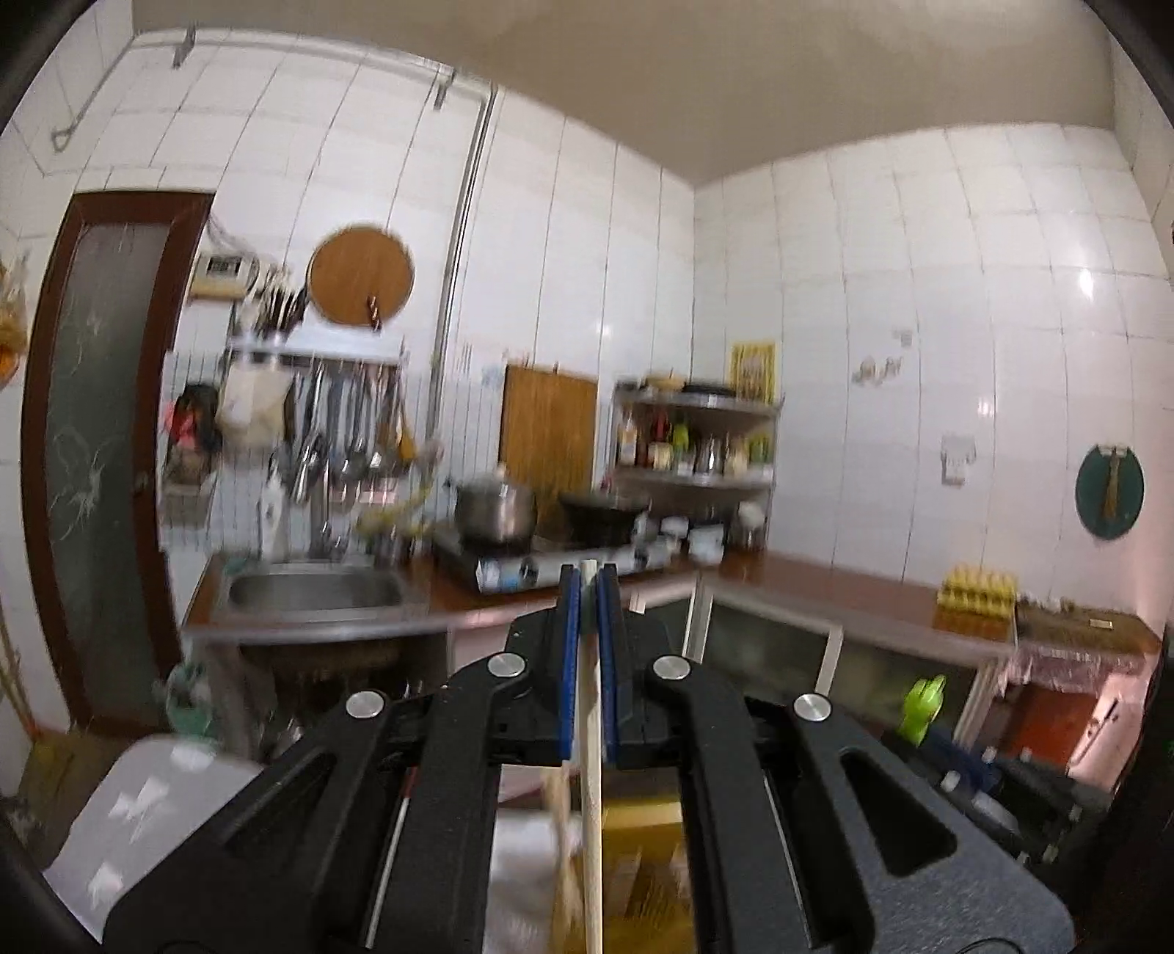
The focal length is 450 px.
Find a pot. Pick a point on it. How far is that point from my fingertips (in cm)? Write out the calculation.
Where the fingertips would meet: pixel (586, 585), depth ≈ 13.1 cm
Pot: pixel (495, 511), depth ≈ 123.5 cm
Ahead = object depth − fingertip depth = 123.5 − 13.1 = 110.4 cm
Right of the fingertips ≈ -25.3 cm
Down from the fingertips ≈ 8.8 cm
Straight-line distance = √(ahead² + right² + down²) = √(110.4² + (-25.3)² + 8.8²) = 113.6 cm
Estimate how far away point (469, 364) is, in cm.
154.9
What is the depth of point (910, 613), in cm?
104.7
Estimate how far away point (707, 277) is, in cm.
222.2
